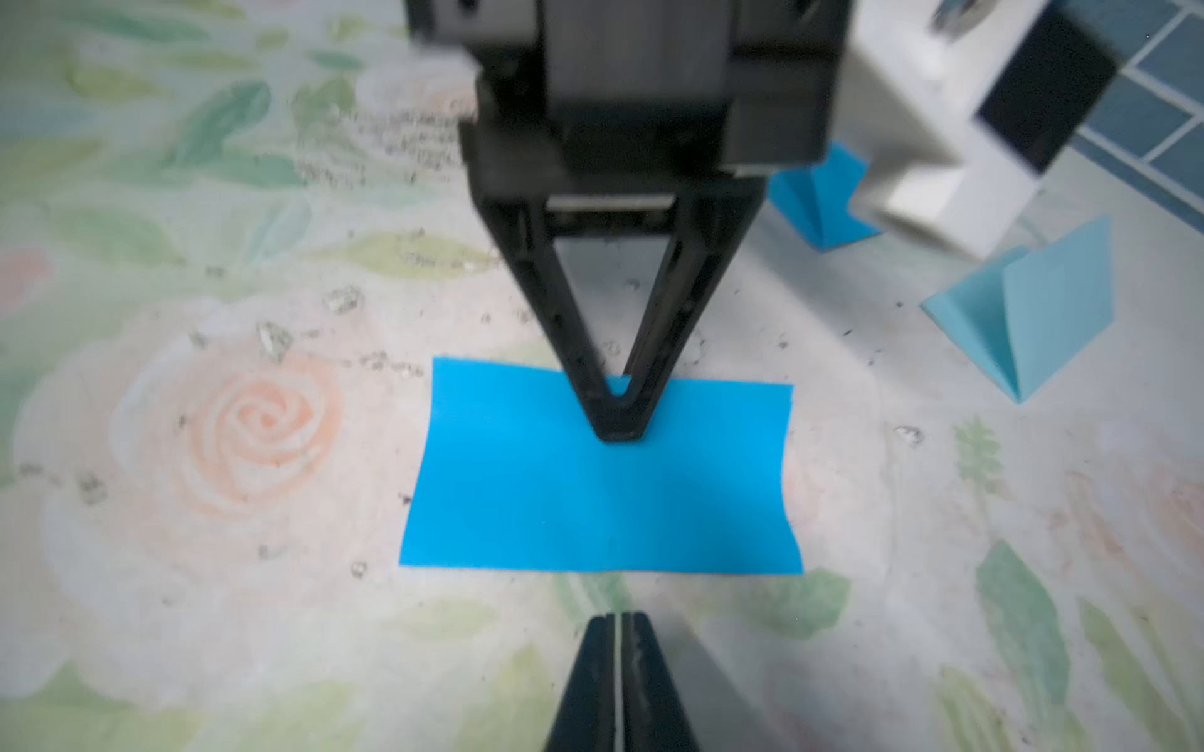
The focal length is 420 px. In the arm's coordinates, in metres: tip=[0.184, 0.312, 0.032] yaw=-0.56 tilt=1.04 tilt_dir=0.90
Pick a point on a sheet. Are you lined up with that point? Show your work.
Sheet: at (598, 494)
Spot straight below the gripper: (610, 631)
Error right in the image: about 0.000 m
Error up in the image: about 0.036 m
Image right, in the arm's axes = (cos(yaw), sin(yaw)) = (cos(-0.56), sin(-0.56)) = (0.847, -0.531)
Image up, in the arm's axes = (-sin(yaw), cos(yaw)) = (0.531, 0.847)
Move = error right * image right + error up * image up = 0.000 * (0.847, -0.531) + 0.036 * (0.531, 0.847) = (0.019, 0.030) m
Target = tip + move = (0.184, 0.312) + (0.019, 0.030) = (0.203, 0.342) m
Length of the move = sqrt(0.019^2 + 0.030^2) = 0.036 m
Lined up (within 0.02 m)? 0.036 >= 0.02, so no
